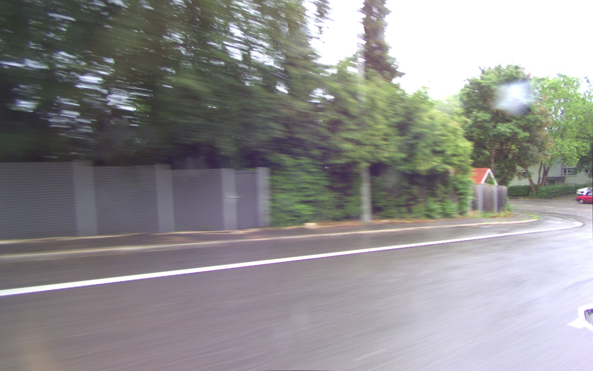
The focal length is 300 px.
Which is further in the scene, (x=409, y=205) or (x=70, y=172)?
(x=409, y=205)

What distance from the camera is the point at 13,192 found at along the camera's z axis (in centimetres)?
679

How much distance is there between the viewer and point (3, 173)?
6.75 m

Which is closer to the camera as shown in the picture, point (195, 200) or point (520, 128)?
point (195, 200)

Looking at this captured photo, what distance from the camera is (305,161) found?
1026cm

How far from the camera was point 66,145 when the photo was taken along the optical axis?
29.2 ft

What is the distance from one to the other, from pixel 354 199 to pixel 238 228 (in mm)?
4803

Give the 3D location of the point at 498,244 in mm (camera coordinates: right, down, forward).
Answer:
(5454, 1494, 8294)

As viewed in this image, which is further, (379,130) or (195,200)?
(379,130)

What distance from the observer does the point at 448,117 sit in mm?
13855

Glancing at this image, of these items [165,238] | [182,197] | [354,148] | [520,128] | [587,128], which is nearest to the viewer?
[165,238]

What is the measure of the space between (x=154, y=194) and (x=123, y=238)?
1328mm

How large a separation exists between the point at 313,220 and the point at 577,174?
60179 millimetres

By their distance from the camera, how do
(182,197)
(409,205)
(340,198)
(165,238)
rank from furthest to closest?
(409,205), (340,198), (182,197), (165,238)

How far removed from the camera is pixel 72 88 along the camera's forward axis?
19.6 feet

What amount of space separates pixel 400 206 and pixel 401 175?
1.33 m

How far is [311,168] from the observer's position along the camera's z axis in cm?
1039

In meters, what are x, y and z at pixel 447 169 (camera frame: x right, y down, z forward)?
(7.70, -0.89, 15.80)

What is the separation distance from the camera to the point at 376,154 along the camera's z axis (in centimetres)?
1113

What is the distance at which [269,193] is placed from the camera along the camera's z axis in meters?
10.2

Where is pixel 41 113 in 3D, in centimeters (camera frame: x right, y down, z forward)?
(-622, -171, 736)

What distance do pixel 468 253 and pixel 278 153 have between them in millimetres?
5963

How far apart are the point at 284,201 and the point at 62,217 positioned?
19.4 ft
